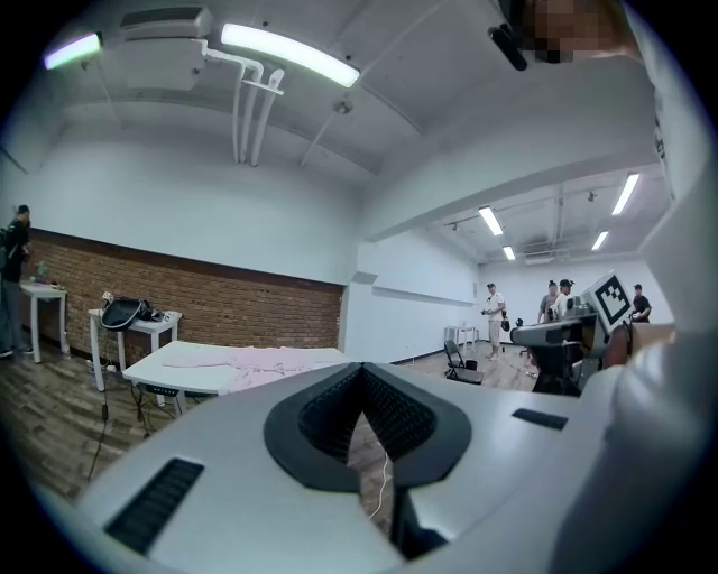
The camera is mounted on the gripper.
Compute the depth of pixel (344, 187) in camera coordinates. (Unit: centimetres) 256.1 centimetres
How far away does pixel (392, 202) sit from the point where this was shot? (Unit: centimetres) 205.3 centimetres
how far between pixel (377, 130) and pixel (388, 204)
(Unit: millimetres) 1014 millimetres
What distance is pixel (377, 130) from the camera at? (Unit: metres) 1.755 metres
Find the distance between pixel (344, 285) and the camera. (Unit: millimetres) 2443 millimetres
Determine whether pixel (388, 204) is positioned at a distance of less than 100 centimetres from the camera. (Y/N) N
